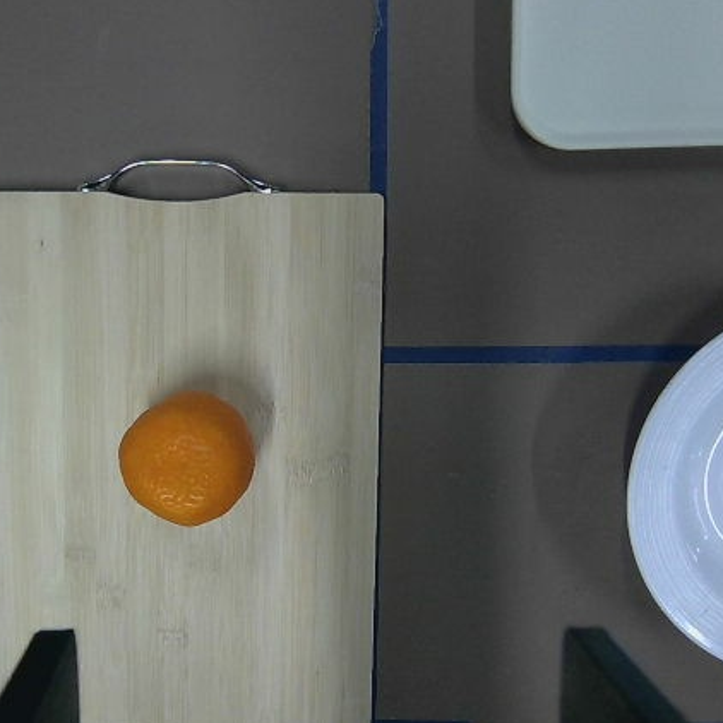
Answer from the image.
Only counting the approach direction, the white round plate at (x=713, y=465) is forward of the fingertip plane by 30.1 centimeters.
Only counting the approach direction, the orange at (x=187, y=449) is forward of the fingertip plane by 24.6 centimeters.
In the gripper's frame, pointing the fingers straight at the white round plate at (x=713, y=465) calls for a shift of 25.4 centimeters right and 3.4 centimeters down.
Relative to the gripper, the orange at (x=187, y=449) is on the left.
